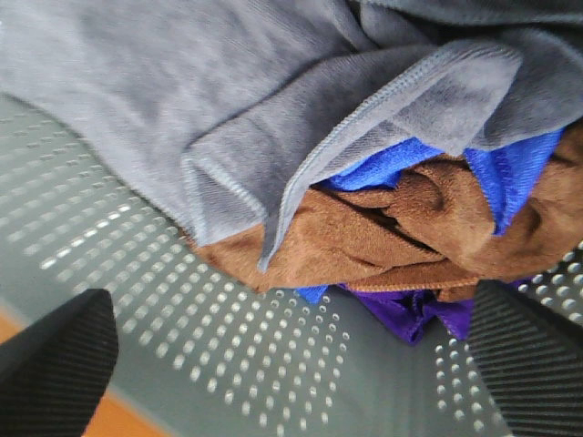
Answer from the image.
Ranking the blue cloth seen at (510, 174) and the purple cloth seen at (410, 314) by depth, the farther comes out as the purple cloth.
The camera's distance to the surface at (487, 309) comes out to 11.2 centimeters.
The grey perforated basket seen at (228, 364) is at a depth of 25.3 centimeters.
